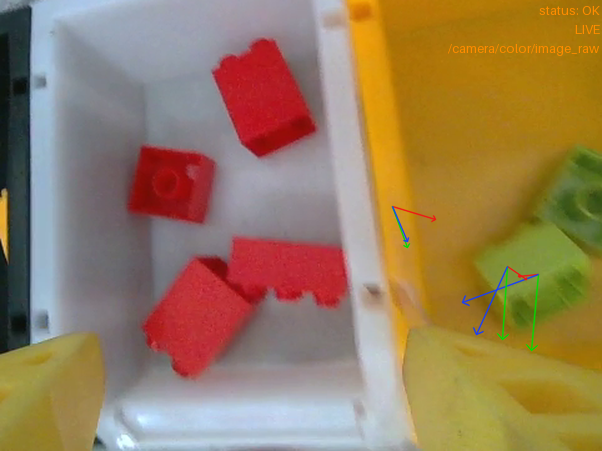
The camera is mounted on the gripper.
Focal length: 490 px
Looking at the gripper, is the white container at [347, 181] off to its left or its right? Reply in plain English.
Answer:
To reach the white container at [347, 181], the hand has to go right.
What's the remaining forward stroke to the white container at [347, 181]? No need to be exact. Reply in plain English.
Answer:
The approach depth from the fingertips to the white container at [347, 181] is about 6 cm.
